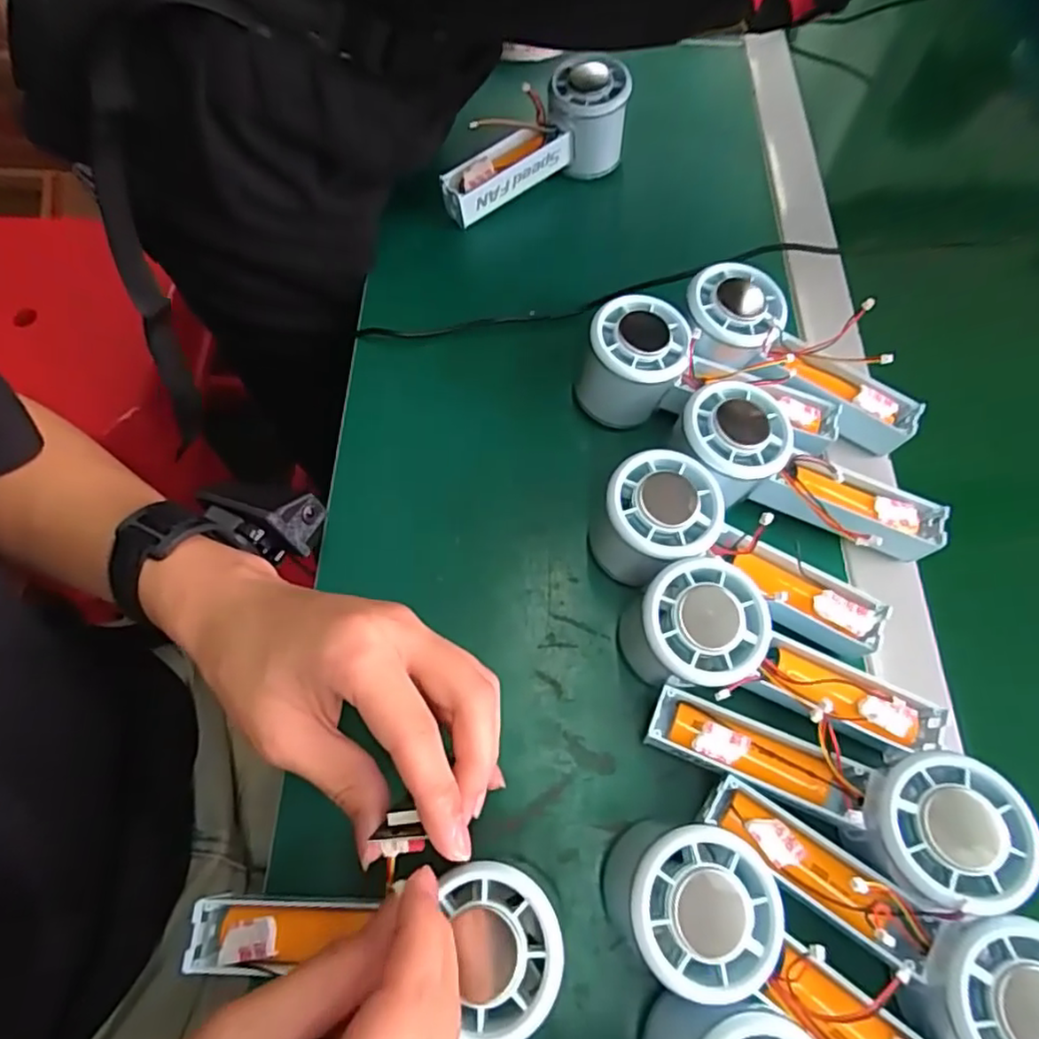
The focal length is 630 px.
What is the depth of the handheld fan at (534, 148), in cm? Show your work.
Edges: (440, 176), (627, 106)
True size ≈ 14.4 cm
Apparent size = sqrt((627 - 440)^2 + (176 - 106)^2) = 200 px
Depth = focal length * true size / apparent size = 630 * 14.4 / 200 = 45.4 cm
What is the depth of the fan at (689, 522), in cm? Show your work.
Edges: (595, 512), (887, 609)
True size ≈ 15.7 cm
Apparent size = sqrt((887 - 595)^2 + (609 - 512)^2) = 308 px
Depth = focal length * true size / apparent size = 630 * 15.7 / 308 = 32.1 cm
